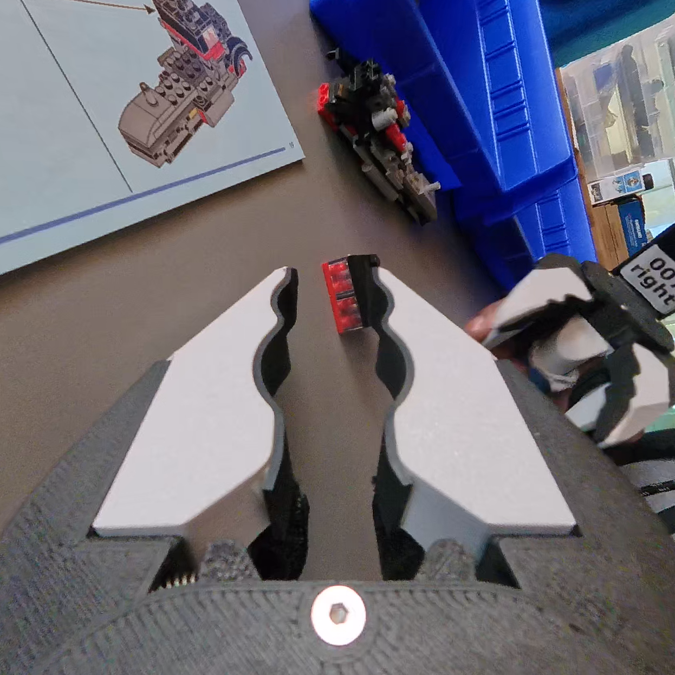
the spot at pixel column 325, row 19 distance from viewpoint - 23.0 cm
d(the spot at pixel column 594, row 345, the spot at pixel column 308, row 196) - 19.6 cm
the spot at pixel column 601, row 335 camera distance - 26.7 cm
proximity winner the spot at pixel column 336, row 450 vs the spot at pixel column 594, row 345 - the spot at pixel column 336, row 450
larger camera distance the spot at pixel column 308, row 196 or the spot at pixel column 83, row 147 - the spot at pixel column 308, row 196
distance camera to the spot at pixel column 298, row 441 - 16.1 cm
